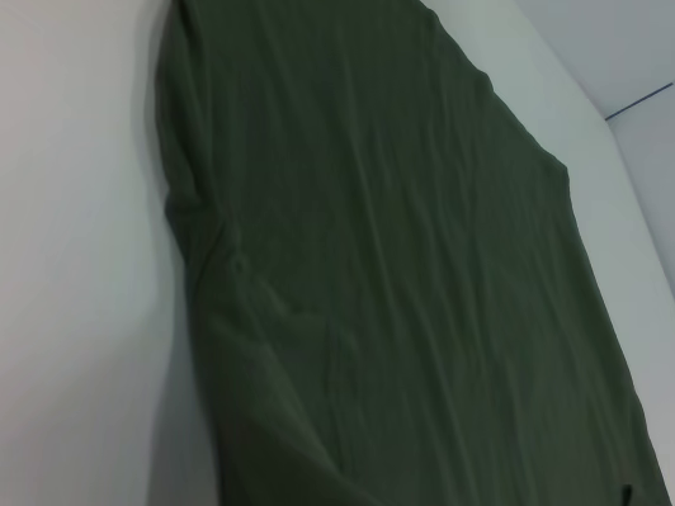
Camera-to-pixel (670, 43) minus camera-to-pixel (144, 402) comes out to eight hundred eighty-one millimetres.
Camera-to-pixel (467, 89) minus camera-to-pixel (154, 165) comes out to three hundred seventy-seven millimetres.
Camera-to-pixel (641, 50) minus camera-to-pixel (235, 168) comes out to eight hundred millimetres.
